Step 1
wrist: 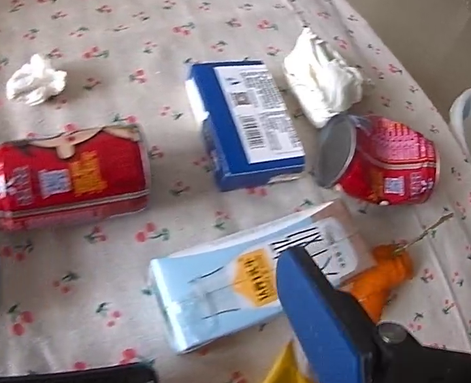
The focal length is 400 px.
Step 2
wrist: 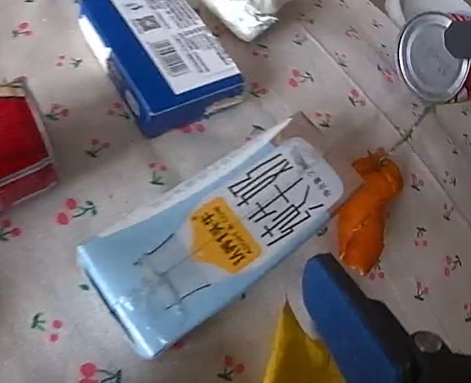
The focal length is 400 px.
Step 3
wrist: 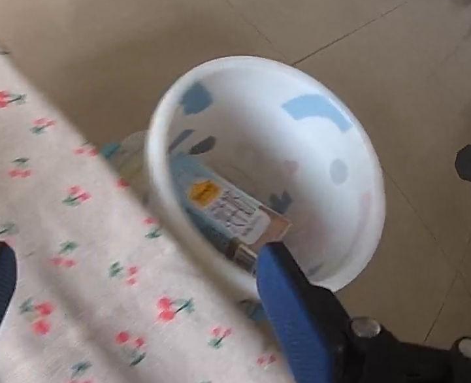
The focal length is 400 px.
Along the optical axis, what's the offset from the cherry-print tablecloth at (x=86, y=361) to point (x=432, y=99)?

0.910 meters.

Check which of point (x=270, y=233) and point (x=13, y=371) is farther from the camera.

Point (x=270, y=233).

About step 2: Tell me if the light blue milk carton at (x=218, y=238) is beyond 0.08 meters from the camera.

Yes.

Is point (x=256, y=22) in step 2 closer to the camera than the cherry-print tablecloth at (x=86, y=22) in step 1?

Yes.

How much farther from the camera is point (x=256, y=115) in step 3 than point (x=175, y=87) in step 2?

0.178 meters.

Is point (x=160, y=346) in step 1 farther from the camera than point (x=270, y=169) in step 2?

Yes.

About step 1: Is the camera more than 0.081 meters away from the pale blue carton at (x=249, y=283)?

Yes.

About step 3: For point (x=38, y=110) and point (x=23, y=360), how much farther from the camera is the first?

0.059 meters.

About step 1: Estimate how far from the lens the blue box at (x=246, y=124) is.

0.259 meters.

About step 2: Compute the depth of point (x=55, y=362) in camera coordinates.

0.143 meters.

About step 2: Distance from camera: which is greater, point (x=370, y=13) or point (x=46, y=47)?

Point (x=370, y=13).

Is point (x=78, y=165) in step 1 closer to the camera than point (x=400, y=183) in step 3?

Yes.

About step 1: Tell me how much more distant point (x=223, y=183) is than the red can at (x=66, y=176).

0.064 meters.

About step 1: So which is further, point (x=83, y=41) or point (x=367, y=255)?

Point (x=83, y=41).

